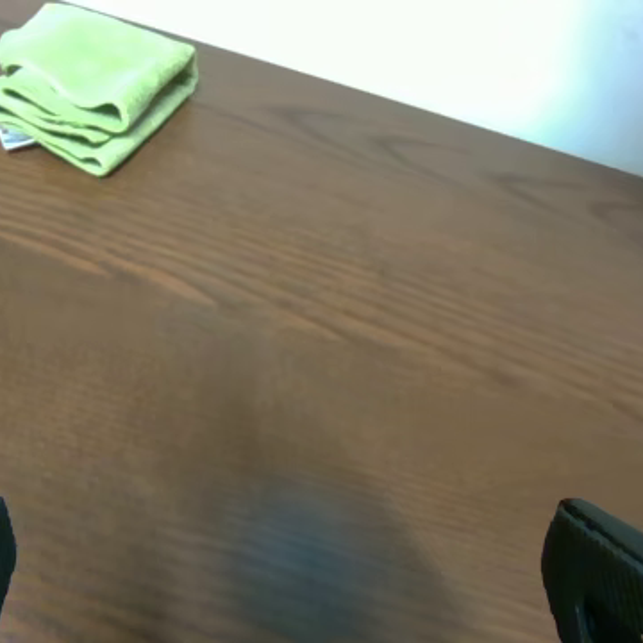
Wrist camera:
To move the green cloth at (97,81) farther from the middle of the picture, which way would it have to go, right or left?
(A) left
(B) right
(A) left
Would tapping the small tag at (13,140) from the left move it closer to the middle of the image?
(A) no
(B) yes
(B) yes
